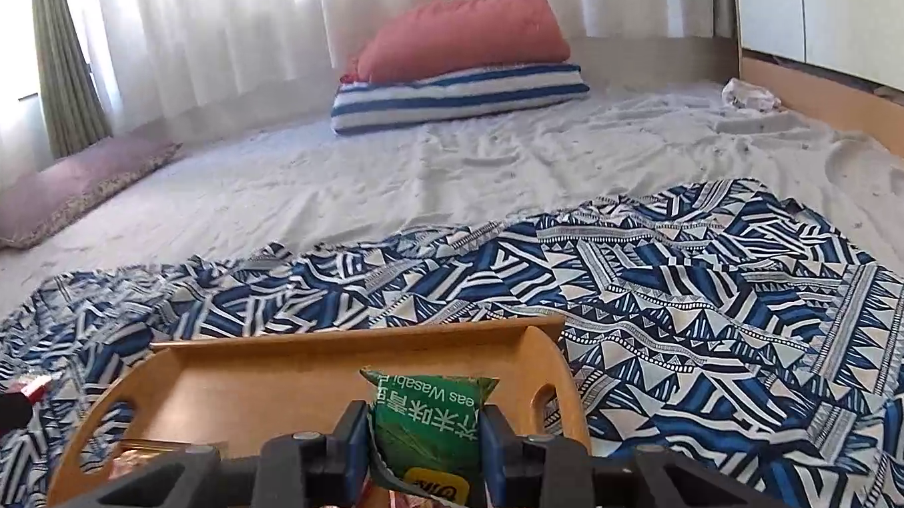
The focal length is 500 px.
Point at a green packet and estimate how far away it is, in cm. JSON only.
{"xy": [425, 417], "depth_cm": 13.2}
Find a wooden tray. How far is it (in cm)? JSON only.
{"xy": [239, 393], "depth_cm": 38.5}
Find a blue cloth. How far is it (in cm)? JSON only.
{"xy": [732, 333], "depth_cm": 34.0}
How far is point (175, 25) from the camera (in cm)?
136.0
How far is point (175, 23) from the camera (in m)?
1.358
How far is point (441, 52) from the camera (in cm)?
114.7
